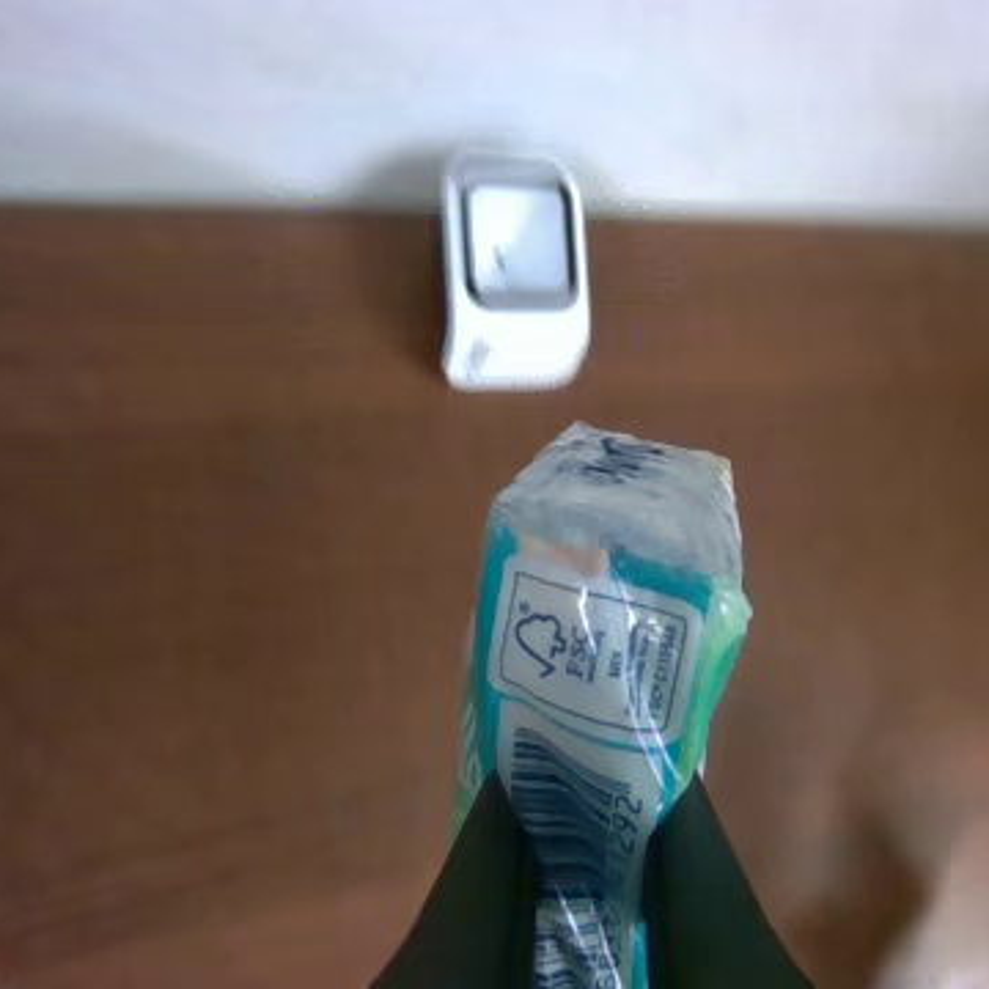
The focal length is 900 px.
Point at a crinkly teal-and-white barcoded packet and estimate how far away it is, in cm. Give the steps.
Position in the image: (614, 614)
Edges: (469, 691), (708, 727)
Size in pixels = √((708 - 469)² + (727 - 691)²) = 242 px
Actual size ≈ 2.3 cm
Depth = focal length × actual size / size in pixels = 900 × 2.3 / 242 = 8.6 cm
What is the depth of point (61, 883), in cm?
43.6
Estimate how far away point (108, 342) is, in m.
0.532
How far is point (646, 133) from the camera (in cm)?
61.8
